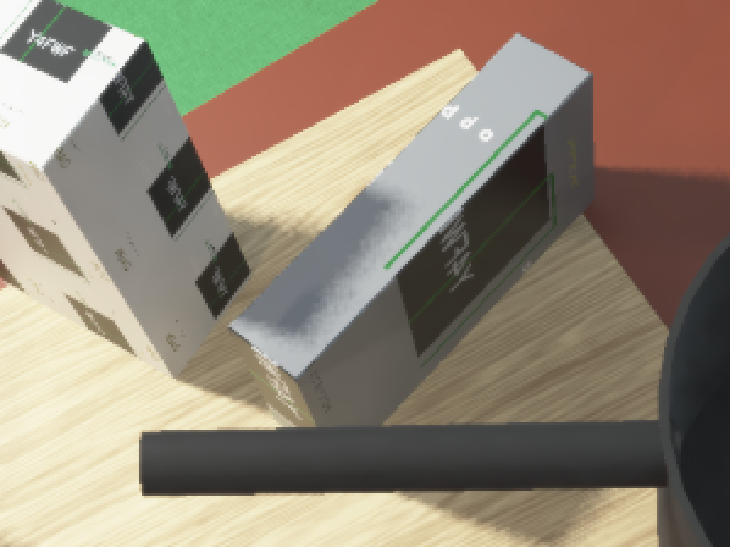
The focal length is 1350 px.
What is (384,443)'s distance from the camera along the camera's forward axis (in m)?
0.435

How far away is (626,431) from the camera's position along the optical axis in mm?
441

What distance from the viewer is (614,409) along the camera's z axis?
0.571 m

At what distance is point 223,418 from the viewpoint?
0.596 m

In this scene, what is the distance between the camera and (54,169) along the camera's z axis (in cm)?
47.2

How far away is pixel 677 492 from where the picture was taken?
429 millimetres

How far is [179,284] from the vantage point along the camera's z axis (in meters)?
0.578

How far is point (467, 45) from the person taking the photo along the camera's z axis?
68.0cm
